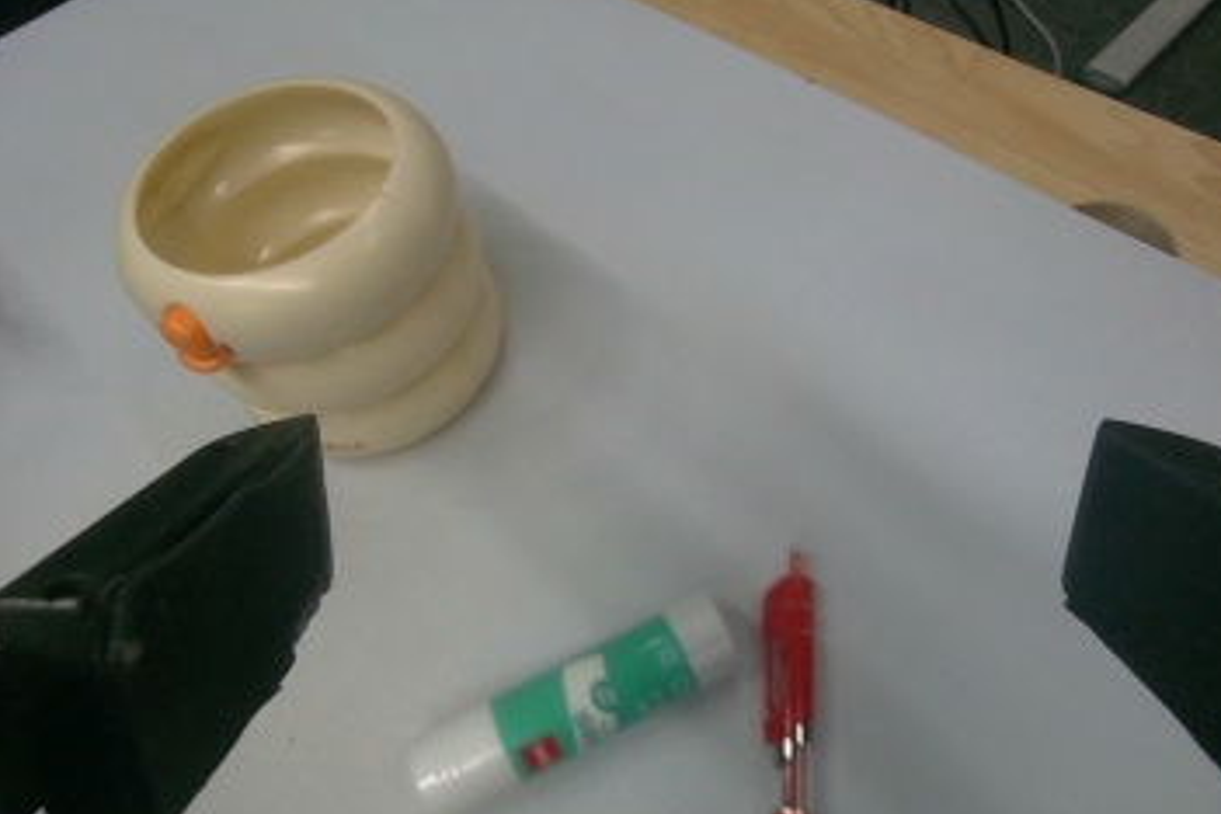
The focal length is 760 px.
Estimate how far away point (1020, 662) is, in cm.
22.7
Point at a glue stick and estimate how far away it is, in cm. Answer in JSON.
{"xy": [544, 721], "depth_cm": 20.9}
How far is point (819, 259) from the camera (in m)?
0.309
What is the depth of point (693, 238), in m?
0.320
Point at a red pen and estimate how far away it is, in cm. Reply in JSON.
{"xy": [791, 593], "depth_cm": 23.7}
